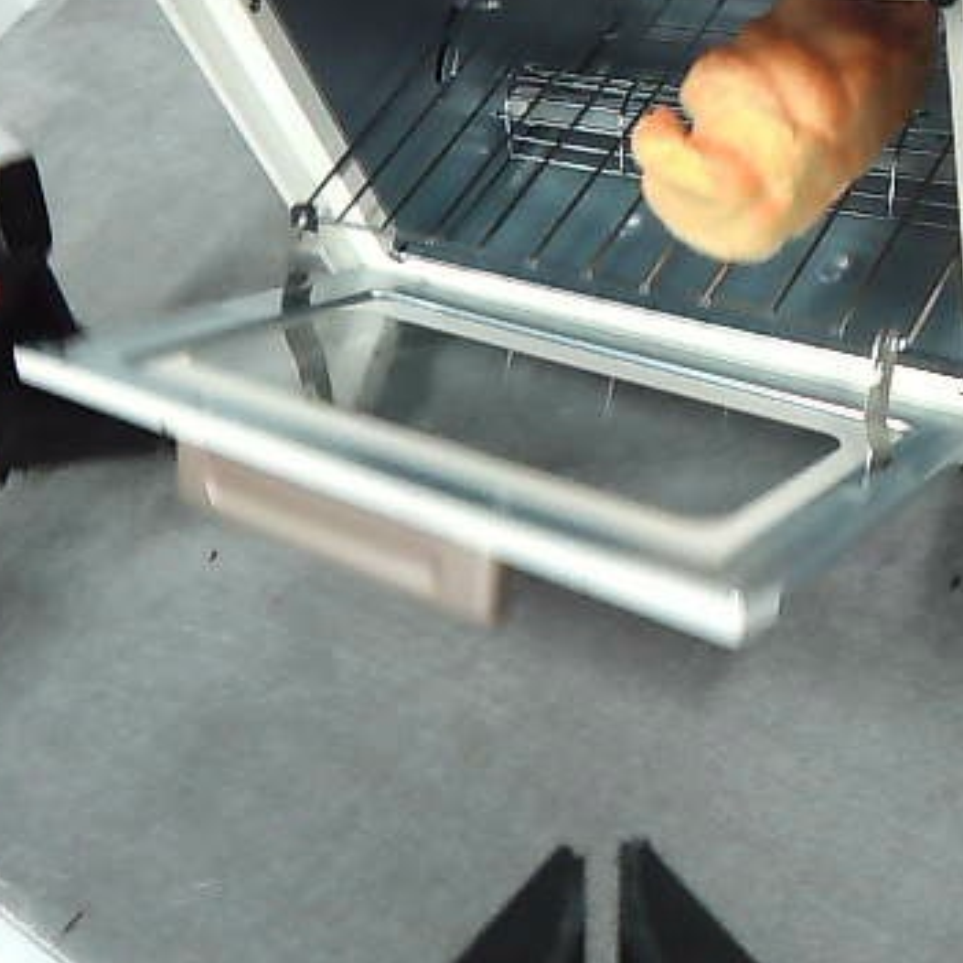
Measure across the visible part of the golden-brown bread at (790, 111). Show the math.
Actual size ≈ 5.9 cm
Edge pixels: (723, 44), (859, 180)
Size in the image = sqrt((859 - 723)^2 + (180 - 44)^2) = 192 px
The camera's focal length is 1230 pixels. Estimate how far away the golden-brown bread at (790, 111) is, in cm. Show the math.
Depth = focal length * actual size / size in the image = 1230 * 5.9 / 192 = 37.8 cm
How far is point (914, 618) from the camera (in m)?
0.414
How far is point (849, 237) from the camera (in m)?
0.496
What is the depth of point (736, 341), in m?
0.437
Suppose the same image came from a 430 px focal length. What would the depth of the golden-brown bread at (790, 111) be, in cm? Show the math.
Depth = focal length * actual size / size in the image = 430 * 5.9 / 192 = 13.2 cm
